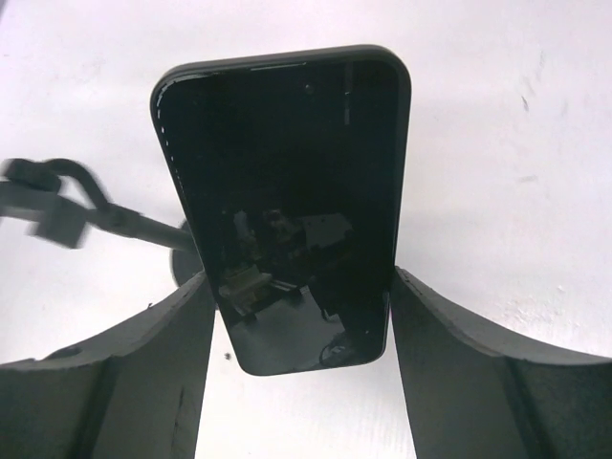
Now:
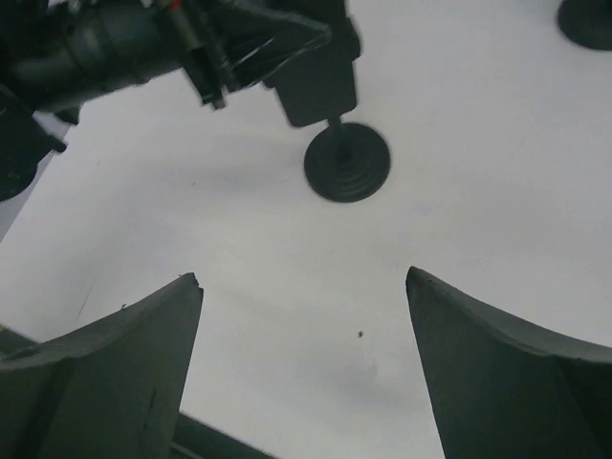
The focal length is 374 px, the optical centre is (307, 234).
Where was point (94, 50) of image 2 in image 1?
moved
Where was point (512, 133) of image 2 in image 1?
hidden
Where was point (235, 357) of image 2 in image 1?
hidden
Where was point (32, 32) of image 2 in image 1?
out of view
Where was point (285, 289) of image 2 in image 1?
hidden
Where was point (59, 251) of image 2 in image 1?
out of view
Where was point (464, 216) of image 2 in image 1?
hidden
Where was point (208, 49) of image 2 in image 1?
moved
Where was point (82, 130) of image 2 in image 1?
out of view
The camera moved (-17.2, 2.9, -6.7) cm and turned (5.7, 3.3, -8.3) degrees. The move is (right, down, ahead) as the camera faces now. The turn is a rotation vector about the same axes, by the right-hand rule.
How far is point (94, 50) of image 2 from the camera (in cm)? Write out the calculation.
Same point in image 1: it moved, so can't triangulate
Estimated depth: about 22.1 cm
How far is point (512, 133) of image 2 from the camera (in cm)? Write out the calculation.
Same point in image 1: hidden, so can't triangulate
Estimated depth: about 44.5 cm
